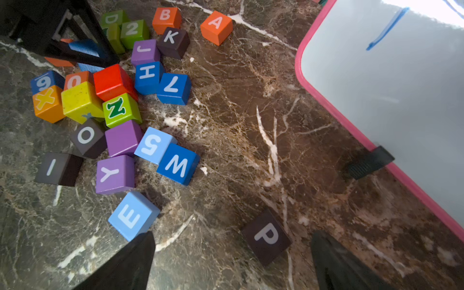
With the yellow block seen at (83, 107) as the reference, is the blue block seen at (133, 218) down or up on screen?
down

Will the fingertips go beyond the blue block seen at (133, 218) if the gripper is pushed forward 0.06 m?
yes

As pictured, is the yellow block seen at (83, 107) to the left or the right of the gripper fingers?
left

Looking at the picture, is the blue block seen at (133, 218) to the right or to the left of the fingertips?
left

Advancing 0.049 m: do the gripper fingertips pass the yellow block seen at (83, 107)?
no

